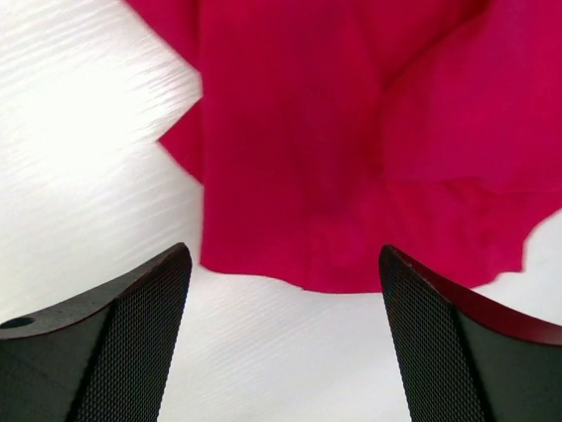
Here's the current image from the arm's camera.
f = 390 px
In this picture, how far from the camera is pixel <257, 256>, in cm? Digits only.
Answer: 21.6
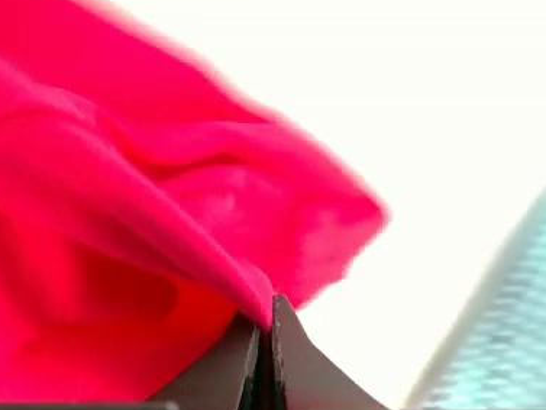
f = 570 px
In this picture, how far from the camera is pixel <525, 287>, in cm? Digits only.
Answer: 36.6
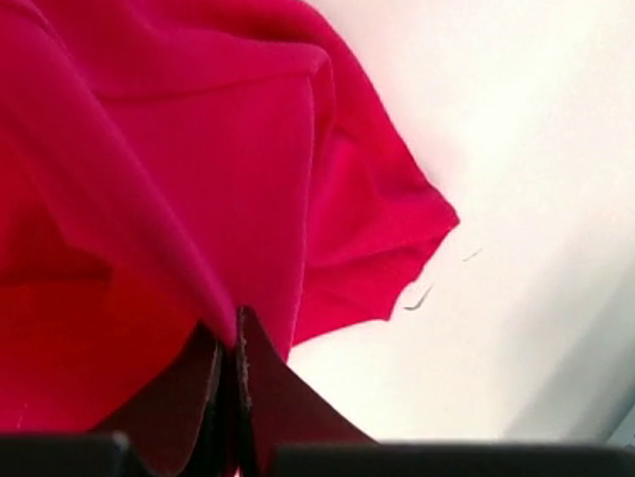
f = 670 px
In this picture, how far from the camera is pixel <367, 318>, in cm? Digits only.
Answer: 26.8
